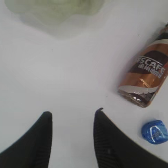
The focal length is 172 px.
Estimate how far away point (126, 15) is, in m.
0.334
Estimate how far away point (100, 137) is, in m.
0.097
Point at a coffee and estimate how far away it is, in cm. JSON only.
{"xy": [152, 75], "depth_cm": 26.7}
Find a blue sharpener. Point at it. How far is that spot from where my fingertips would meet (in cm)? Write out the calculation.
Where the fingertips would meet: pixel (73, 123), depth ≈ 12.0 cm
Blue sharpener: pixel (154, 131), depth ≈ 30.0 cm
Forward = object depth − fingertip depth = 30.0 − 12.0 = 18.0 cm
Right of the fingertips ≈ 14.4 cm
Down from the fingertips ≈ 6.0 cm
Total distance = √(forward² + right² + down²) = √(18.0² + 14.4² + 6.0²) = 23.8 cm
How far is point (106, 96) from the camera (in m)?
0.324
